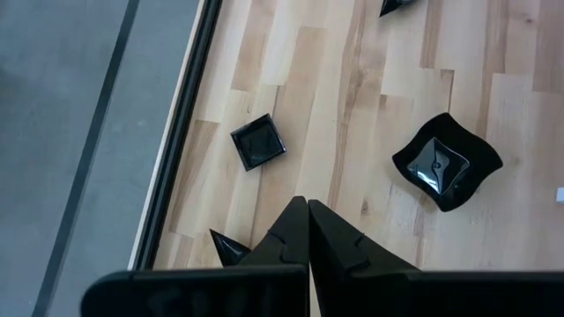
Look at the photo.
> What would you say the width of the black square mini plate at [257, 140] is?
(A) 1.7 cm (B) 6.0 cm (C) 3.2 cm
B
